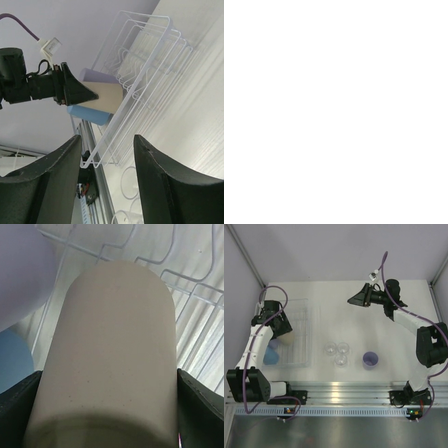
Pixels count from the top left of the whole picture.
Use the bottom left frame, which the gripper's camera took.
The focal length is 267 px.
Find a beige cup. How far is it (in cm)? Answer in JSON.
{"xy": [111, 377], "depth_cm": 9.9}
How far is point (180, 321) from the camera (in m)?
0.277
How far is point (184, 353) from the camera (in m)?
0.289
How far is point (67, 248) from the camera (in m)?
0.251
